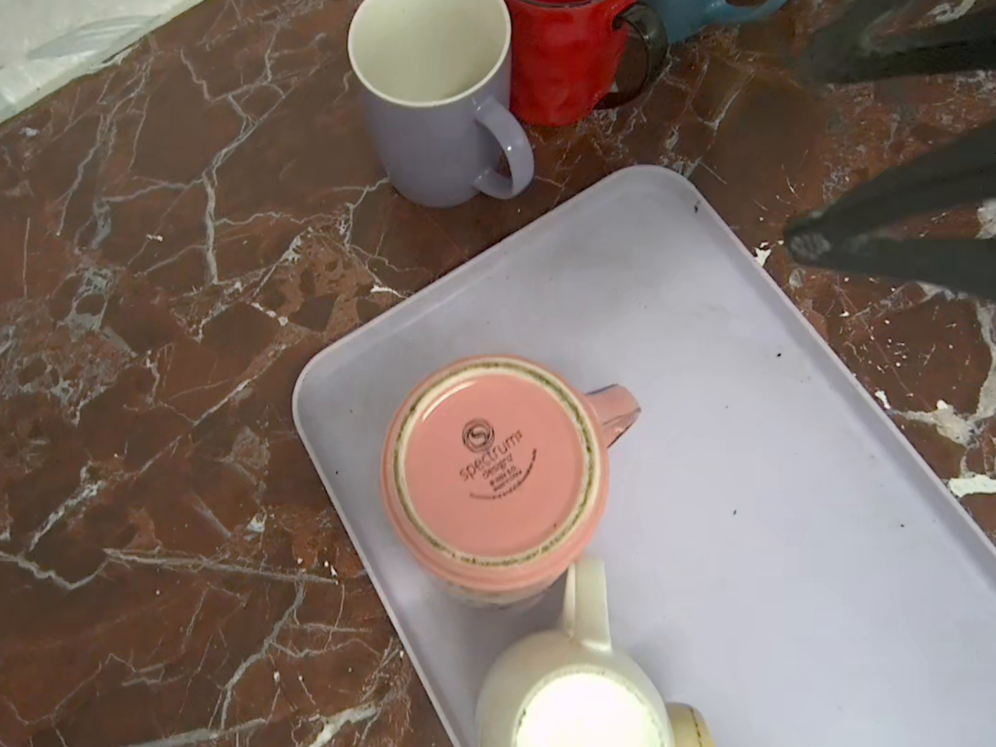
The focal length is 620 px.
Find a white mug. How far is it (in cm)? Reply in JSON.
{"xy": [570, 709], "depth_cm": 21.5}
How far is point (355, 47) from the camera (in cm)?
33.1
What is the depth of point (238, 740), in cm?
32.5
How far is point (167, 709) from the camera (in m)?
0.333
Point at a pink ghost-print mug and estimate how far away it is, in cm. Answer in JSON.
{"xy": [497, 465], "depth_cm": 22.9}
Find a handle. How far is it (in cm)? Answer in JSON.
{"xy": [490, 114], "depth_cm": 32.1}
